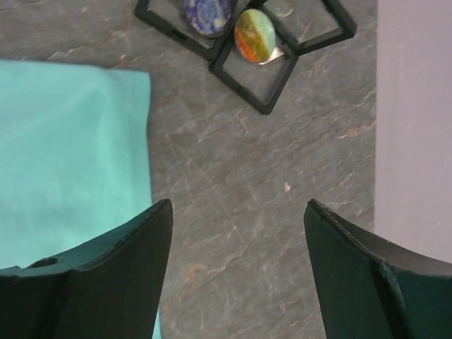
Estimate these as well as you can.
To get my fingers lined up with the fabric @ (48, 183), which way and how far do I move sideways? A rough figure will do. Estimate: 5 inches to the left.
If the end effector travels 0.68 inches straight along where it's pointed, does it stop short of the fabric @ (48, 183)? yep
